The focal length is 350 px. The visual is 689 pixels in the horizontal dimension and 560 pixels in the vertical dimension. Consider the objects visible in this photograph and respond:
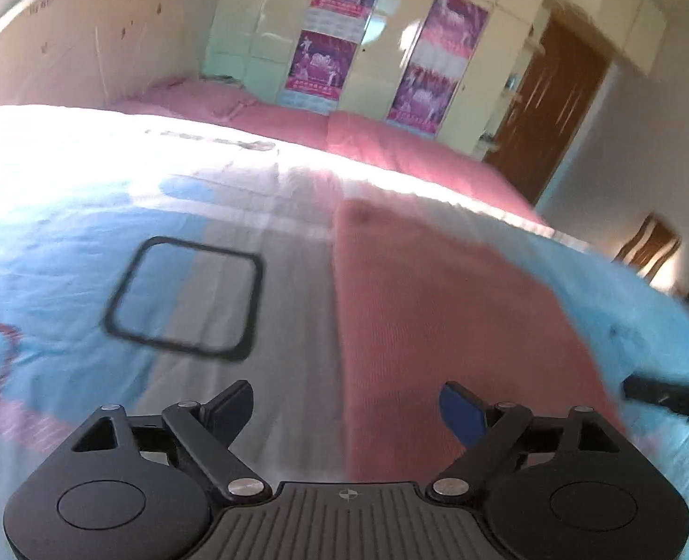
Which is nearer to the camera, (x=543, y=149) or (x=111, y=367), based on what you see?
(x=111, y=367)

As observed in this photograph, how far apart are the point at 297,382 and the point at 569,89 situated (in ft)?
11.57

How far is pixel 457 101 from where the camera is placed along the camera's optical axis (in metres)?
2.19

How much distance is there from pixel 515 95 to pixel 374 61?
1351mm

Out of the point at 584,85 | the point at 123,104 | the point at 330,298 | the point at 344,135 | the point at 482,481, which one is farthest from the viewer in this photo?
the point at 584,85

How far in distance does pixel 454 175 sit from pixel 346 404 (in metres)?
1.41

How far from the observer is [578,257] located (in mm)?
597

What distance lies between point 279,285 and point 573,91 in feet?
11.52

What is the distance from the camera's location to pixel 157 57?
1.23 metres

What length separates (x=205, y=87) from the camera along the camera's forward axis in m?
1.55

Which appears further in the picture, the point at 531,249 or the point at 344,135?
the point at 344,135

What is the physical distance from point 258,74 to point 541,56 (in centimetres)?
229.3

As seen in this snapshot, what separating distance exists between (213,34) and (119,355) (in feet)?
7.83

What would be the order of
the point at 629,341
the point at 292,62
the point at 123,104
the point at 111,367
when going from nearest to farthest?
the point at 111,367, the point at 629,341, the point at 123,104, the point at 292,62

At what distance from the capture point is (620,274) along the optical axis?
641 millimetres

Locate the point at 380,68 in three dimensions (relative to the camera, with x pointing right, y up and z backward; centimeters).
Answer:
(23.3, 140.5, -202.9)

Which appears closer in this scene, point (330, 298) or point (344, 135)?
point (330, 298)

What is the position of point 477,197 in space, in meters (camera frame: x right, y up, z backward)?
(0.519, 0.329, -1.289)

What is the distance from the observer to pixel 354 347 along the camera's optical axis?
0.24 m

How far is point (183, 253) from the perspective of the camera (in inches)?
10.49

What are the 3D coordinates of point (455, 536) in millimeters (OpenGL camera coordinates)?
(19, -42, -45)

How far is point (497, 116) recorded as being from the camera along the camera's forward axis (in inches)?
100.91

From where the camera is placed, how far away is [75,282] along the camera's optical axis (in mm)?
207
